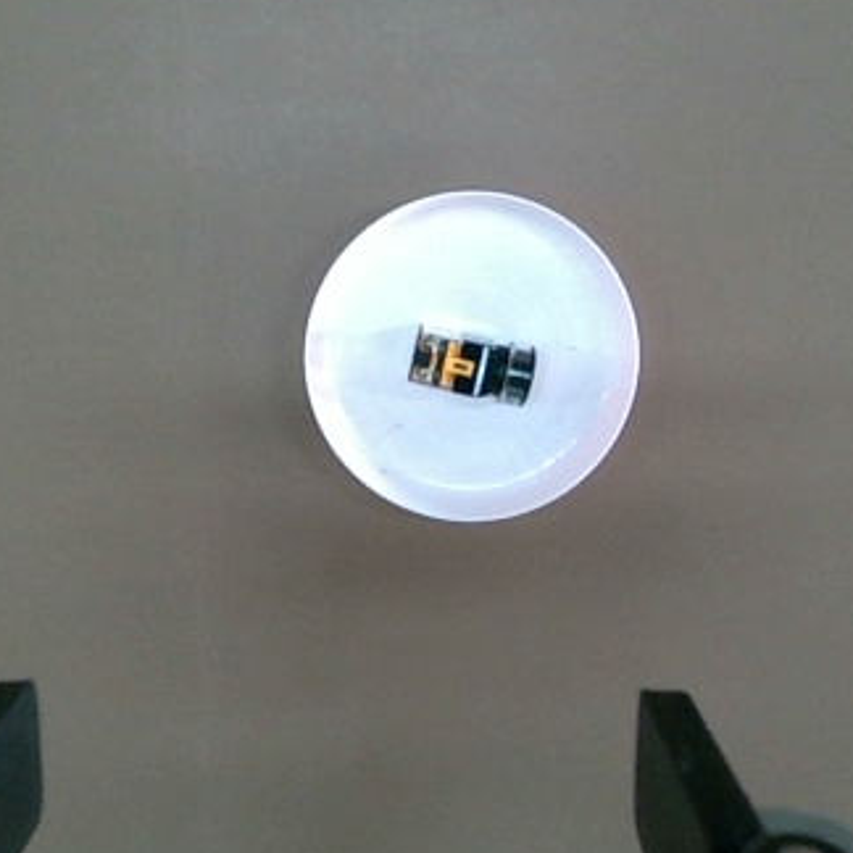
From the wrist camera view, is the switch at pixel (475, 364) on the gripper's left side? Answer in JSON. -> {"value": false}
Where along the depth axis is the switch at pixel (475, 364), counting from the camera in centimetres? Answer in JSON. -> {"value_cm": 55.2}
